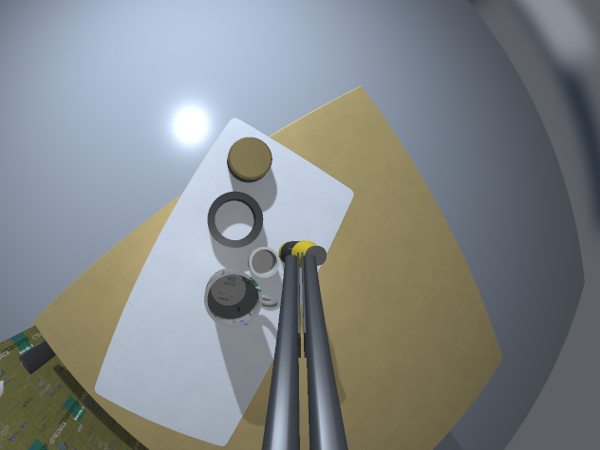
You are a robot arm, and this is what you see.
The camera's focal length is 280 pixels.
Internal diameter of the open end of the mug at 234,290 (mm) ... 79
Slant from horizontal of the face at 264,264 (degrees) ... 0
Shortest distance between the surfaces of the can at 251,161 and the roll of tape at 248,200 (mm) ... 24
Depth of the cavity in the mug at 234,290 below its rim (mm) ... 112
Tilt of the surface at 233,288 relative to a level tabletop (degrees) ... 0
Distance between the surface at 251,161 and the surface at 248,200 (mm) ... 73
